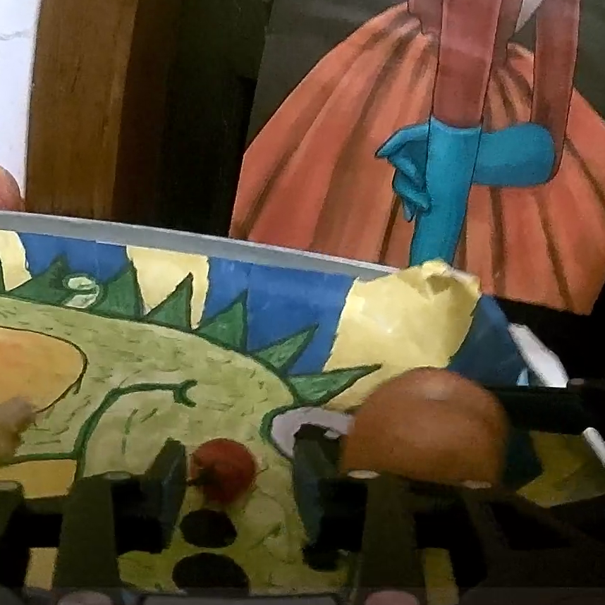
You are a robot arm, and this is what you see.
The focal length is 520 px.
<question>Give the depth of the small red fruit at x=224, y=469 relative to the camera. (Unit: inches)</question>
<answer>About 7.3in</answer>
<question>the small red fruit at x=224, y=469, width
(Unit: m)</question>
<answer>About 0.025m</answer>
